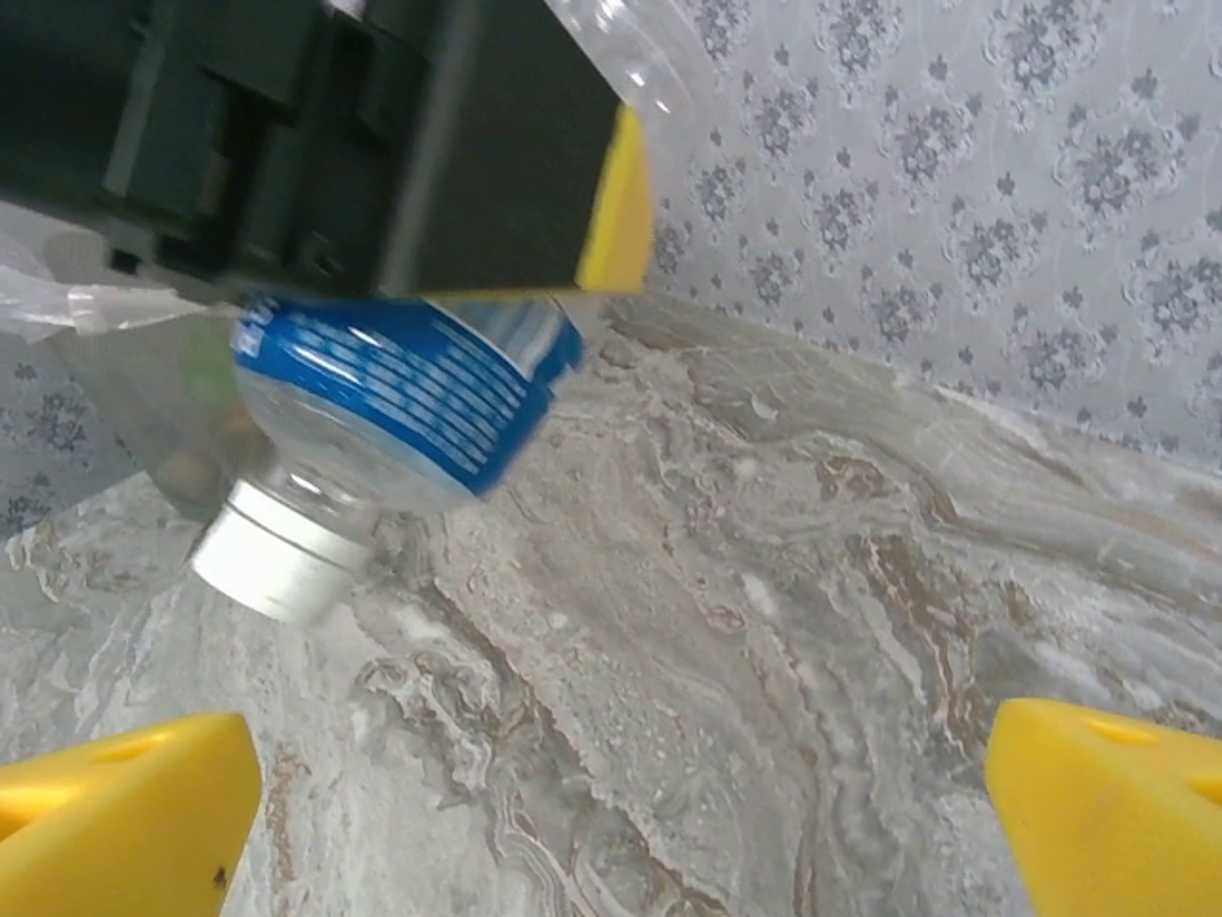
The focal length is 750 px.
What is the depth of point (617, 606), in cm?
42.4
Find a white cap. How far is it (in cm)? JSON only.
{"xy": [264, 554], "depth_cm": 15.0}
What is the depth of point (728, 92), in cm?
58.4
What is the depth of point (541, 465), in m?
0.53
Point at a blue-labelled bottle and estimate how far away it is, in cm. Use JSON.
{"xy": [392, 405], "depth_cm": 14.2}
